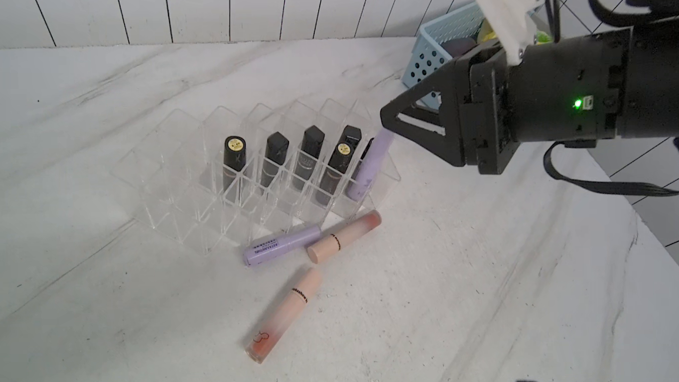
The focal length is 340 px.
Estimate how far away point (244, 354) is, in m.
0.289
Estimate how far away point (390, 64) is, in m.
0.539
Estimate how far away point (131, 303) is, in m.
0.282
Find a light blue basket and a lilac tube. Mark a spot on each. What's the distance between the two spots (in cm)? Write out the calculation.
Light blue basket: at (427, 55), depth ≈ 46.8 cm
Lilac tube: at (267, 249), depth ≈ 32.8 cm
Difference across the image ≈ 30.8 cm
Depth difference = 46.8 − 32.8 = 14.0 cm
Straight-line distance = √(difference across the image² + depth difference²) = √(30.8² + 14.0²) = 33.8 cm
